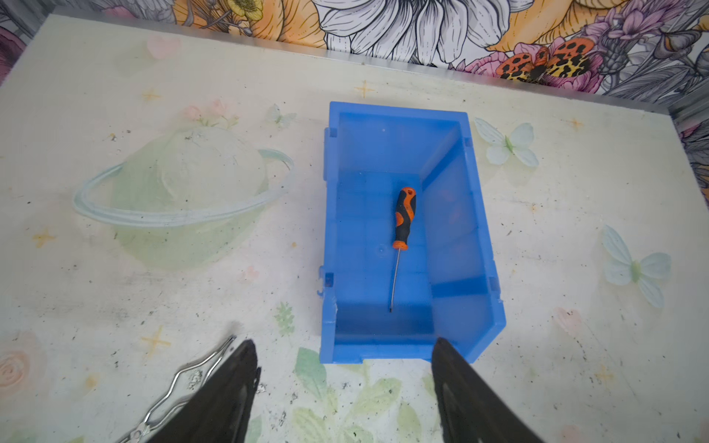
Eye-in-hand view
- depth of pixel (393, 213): 35.3 cm
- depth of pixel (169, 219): 32.1 cm
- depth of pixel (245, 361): 8.4 cm
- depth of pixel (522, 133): 42.6 cm
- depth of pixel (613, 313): 33.6 cm
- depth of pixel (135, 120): 36.2 cm
